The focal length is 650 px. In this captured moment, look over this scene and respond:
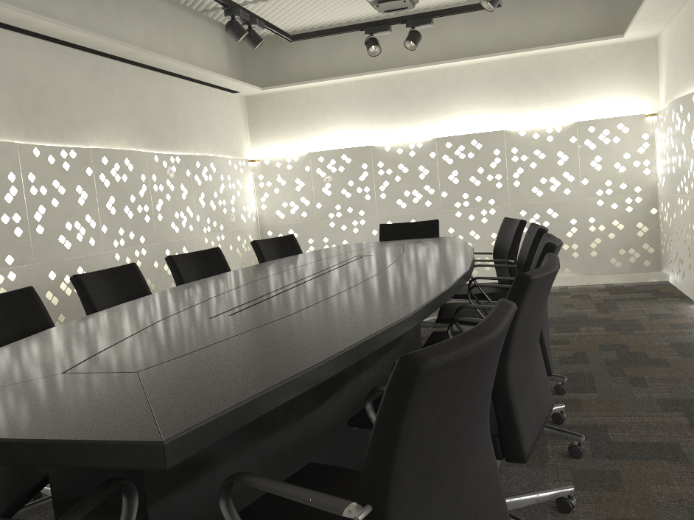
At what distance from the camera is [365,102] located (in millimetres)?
6086

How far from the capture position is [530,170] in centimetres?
561

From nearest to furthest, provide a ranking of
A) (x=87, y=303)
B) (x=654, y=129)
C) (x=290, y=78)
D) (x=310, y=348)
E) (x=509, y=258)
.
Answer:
(x=310, y=348) → (x=87, y=303) → (x=509, y=258) → (x=654, y=129) → (x=290, y=78)

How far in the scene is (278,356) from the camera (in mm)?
1317

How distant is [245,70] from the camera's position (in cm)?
638

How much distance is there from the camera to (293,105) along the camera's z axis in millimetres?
6284

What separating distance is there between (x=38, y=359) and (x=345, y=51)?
5106 mm

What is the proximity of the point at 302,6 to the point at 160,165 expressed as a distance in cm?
171

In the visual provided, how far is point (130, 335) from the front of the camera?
5.61ft

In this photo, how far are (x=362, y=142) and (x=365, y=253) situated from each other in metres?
2.89

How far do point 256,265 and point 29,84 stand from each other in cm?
169

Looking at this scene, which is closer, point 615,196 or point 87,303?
point 87,303

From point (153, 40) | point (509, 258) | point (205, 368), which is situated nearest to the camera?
point (205, 368)

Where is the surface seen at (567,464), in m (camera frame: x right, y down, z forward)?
(0.74, 0.69, 2.20)

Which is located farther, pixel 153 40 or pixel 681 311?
pixel 153 40

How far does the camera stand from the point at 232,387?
44.2 inches

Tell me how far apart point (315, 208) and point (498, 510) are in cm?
514

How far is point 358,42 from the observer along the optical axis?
604cm

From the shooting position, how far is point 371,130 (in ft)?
20.0

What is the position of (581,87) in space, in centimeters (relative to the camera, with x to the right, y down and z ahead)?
(200, -147, 555)

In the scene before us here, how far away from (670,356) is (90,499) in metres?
3.12

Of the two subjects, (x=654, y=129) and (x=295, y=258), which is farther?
(x=654, y=129)

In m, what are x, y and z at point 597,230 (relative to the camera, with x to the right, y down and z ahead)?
(2.12, -0.25, 5.52)
